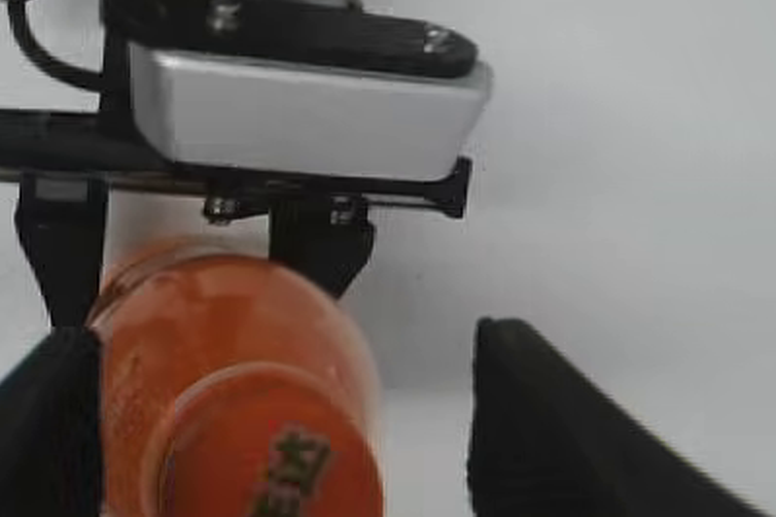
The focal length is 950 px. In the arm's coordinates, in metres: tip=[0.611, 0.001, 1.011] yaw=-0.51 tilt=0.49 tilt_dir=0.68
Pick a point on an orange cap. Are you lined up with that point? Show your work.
Orange cap: pixel (271, 481)
Going straight down, the gripper lands at: (247, 362)
Error right in the picture ≈ 0.004 m
Error up in the picture ≈ -0.019 m
Picture right, in the arm's axes = (cos(yaw), sin(yaw)) = (cos(-0.51), sin(-0.51)) = (0.873, -0.488)
Picture up, in the arm's axes = (-sin(yaw), cos(yaw)) = (0.488, 0.873)
Move = error right · picture right + error up · picture up = 0.004 · (0.873, -0.488) + (-0.019) · (0.488, 0.873) = (-0.006, -0.019) m
Goal = tip + move = (0.611, 0.001) + (-0.006, -0.019) = (0.605, -0.018) m
Distance to move = √((-0.006)² + (-0.019)²) = 0.01992 m
Lined up (within 0.02 m)? 0.01992 < 0.02, so yes
